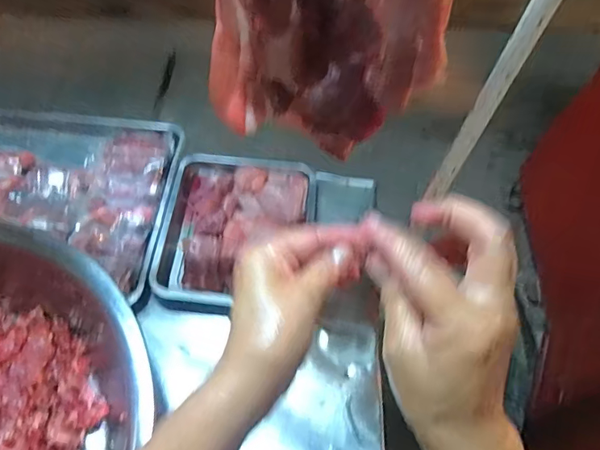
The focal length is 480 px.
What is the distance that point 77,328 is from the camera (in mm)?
697

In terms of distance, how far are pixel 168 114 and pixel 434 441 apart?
202.4cm

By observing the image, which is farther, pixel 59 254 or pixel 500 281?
pixel 59 254

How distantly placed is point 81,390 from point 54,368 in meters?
0.05

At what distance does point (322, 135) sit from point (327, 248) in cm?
23.5

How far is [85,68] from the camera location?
208.4cm

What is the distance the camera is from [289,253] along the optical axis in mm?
310

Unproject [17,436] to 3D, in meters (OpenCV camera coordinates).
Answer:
(-0.362, 0.272, 0.564)

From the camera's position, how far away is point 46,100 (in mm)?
2096

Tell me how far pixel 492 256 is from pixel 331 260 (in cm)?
9.8

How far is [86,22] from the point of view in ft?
6.84

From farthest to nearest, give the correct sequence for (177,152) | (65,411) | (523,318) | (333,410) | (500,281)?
1. (523,318)
2. (177,152)
3. (333,410)
4. (65,411)
5. (500,281)

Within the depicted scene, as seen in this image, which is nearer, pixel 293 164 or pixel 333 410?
pixel 333 410

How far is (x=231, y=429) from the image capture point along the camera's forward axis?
26.9 centimetres

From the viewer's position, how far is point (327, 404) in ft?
2.32

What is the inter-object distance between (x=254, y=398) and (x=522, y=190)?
5.478 ft

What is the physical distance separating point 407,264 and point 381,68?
6.84 inches

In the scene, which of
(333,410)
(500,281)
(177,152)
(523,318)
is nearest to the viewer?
(500,281)

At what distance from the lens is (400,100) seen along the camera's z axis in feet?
1.34

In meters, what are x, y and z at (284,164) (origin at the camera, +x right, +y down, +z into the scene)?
(-0.034, -0.115, 0.916)

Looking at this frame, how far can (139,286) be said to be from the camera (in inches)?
28.53

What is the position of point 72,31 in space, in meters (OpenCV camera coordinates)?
(-1.054, -0.902, 2.077)

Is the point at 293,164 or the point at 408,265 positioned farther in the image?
the point at 293,164
